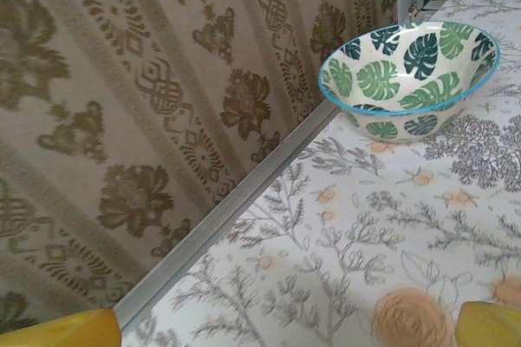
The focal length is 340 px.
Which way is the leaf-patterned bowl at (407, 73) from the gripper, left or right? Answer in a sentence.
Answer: To grasp the leaf-patterned bowl at (407, 73), the jaws have to slide right.
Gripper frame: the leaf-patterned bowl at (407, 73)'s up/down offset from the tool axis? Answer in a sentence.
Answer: The tool-frame vertical offset from the gripper line to the leaf-patterned bowl at (407, 73) comes out to 43 millimetres up.
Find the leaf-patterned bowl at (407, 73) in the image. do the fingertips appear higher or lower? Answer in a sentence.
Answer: In the image, the fingertips appear lower than the leaf-patterned bowl at (407, 73).
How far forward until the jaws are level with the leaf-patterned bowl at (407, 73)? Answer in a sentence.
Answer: The forward distance from the fingertips along the tool axis to the leaf-patterned bowl at (407, 73) is 238 millimetres.
